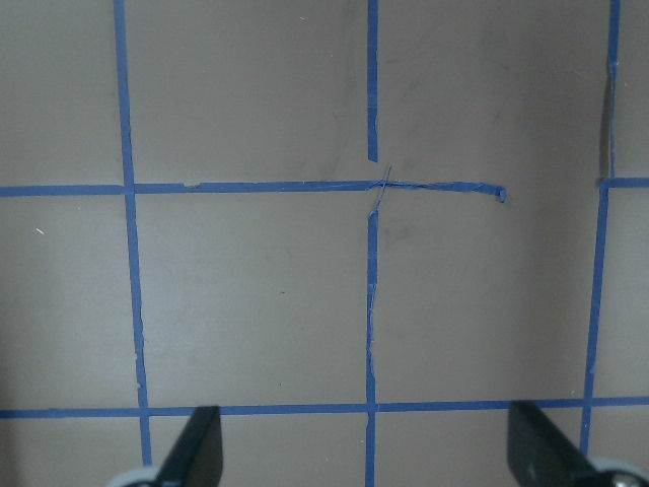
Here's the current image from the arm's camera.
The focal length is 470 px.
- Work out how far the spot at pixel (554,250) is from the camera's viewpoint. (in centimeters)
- 50 cm
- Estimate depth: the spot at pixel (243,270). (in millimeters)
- 497 mm
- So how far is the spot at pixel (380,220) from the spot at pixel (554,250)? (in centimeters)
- 19 cm
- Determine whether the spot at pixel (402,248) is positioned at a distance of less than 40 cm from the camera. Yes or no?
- no
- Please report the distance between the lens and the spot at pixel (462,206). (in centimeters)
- 49 cm
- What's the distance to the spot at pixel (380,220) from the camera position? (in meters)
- 0.49 m
